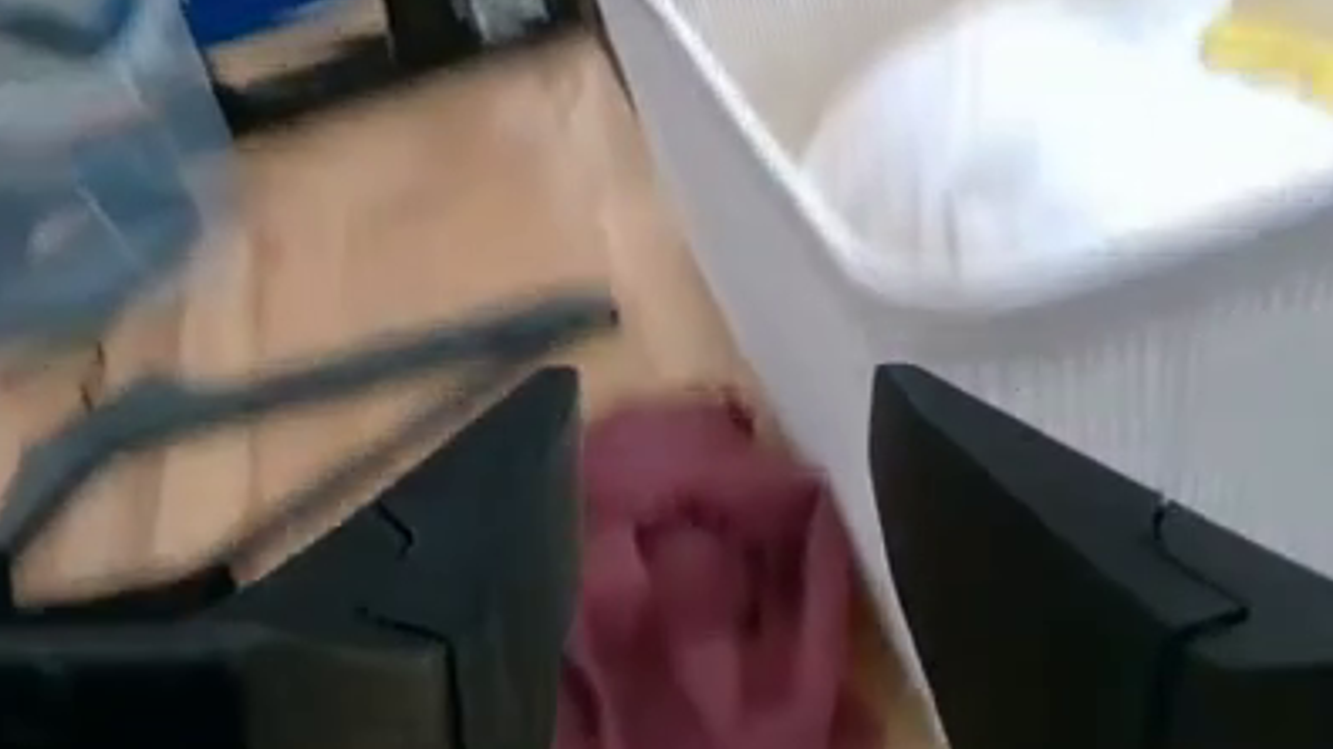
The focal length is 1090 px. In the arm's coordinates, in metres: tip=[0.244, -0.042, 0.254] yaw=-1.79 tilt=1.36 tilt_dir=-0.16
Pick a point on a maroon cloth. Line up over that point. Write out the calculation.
Maroon cloth: at (720, 733)
Going straight down, the gripper lands: below the picture
Gap right in the picture: about -0.033 m
Gap up in the picture: about 0.096 m
Picture right, in the arm's axes = (cos(yaw), sin(yaw)) = (cos(-1.79), sin(-1.79)) = (-0.217, -0.976)
Picture up, in the arm's axes = (-sin(yaw), cos(yaw)) = (0.976, -0.217)
Move = gap right * picture right + gap up * picture up = -0.033 * (-0.217, -0.976) + 0.096 * (0.976, -0.217) = (0.101, 0.011) m
Target = tip + move = (0.244, -0.042) + (0.101, 0.011) = (0.345, -0.031) m
Length of the move = sqrt(0.101^2 + 0.011^2) = 0.102 m
Lined up before moving (within 0.02 m)? 0.102 >= 0.02, so no
